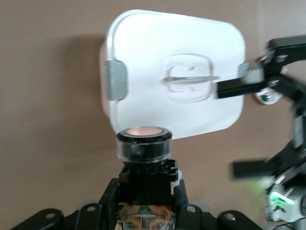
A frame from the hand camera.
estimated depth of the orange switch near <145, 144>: 0.129 metres
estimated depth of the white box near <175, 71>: 0.426 metres
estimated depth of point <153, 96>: 0.409 metres
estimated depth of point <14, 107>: 0.440 metres
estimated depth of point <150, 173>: 0.133 metres
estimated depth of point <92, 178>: 0.536 metres
